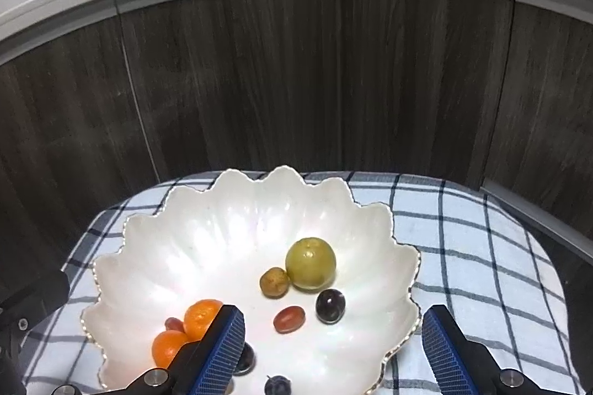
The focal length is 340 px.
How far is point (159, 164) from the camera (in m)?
0.556
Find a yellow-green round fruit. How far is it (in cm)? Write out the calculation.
Location: (311, 262)
Opposite edges: (310, 237), (310, 290)
Span in the image = 290 - 237 = 53 px
Real span ~ 4.8 cm
Distance from the camera = focal length * real span / span in the image = 340 * 4.8 / 53 = 30.8 cm
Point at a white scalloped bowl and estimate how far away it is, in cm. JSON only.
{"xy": [210, 245], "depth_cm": 34.6}
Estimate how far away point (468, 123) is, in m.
0.525
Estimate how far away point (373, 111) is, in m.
0.690
